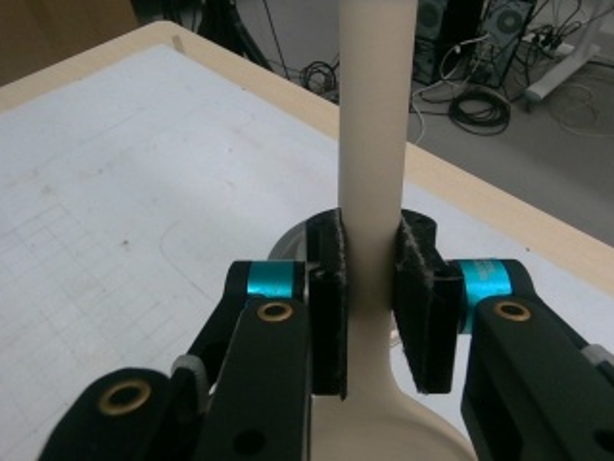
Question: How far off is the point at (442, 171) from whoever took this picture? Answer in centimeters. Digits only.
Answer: 45.6

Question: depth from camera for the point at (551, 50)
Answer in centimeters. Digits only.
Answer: 173.4

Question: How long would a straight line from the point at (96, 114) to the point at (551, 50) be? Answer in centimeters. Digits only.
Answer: 188.5

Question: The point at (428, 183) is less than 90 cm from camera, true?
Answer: yes

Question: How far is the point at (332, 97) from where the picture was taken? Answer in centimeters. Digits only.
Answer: 162.1

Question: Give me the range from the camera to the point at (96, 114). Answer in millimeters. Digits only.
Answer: 536

